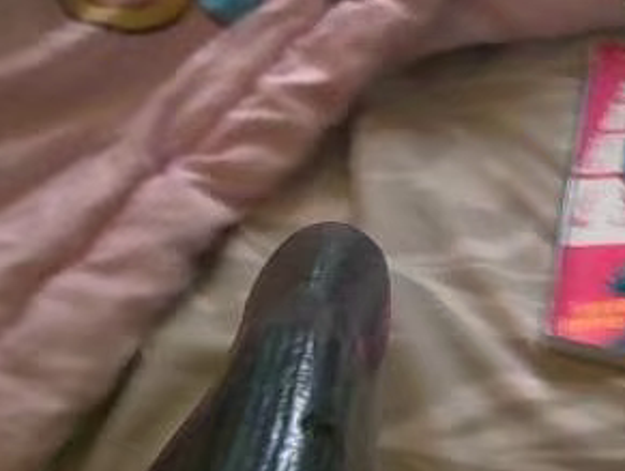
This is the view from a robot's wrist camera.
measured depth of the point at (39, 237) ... 0.42 metres
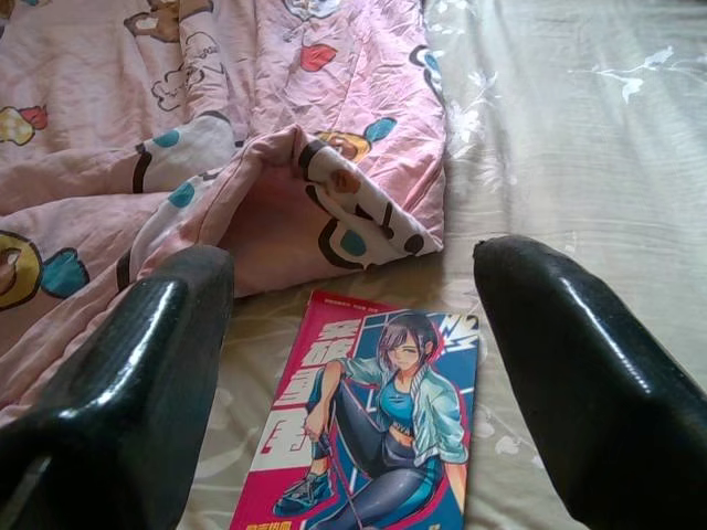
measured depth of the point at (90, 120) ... 0.56 metres
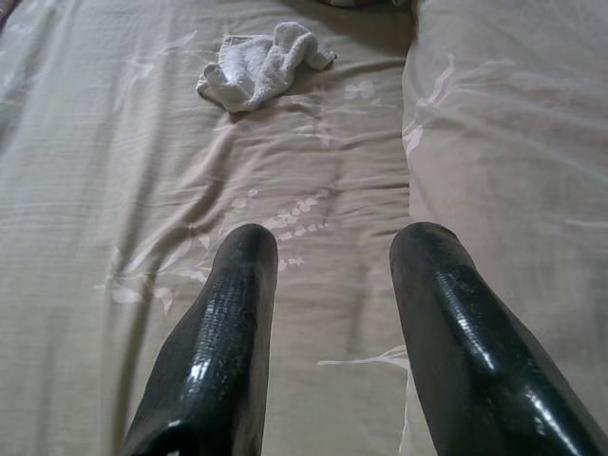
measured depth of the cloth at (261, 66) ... 0.55 metres
